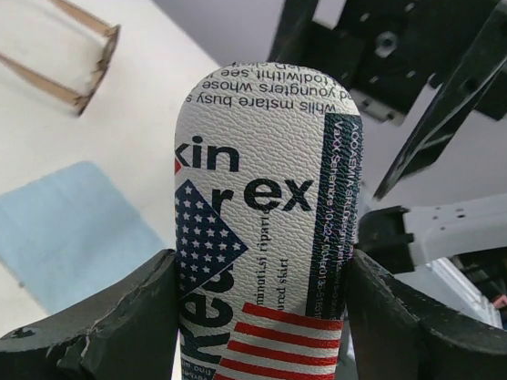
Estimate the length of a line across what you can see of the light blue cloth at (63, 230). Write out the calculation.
Actual span ≈ 13.3 cm
Edges: (13, 273), (114, 187)
Span in the image = √((114 - 13)² + (273 - 187)²) = 133 px
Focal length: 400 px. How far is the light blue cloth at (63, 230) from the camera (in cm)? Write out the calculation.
Depth = focal length × actual span / span in the image = 400 × 13.3 / 133 = 40.0 cm
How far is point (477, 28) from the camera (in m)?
0.233
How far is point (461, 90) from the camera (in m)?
0.228
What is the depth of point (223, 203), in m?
0.115
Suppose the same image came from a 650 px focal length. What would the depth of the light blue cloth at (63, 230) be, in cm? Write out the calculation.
Depth = focal length × actual span / span in the image = 650 × 13.3 / 133 = 65.0 cm
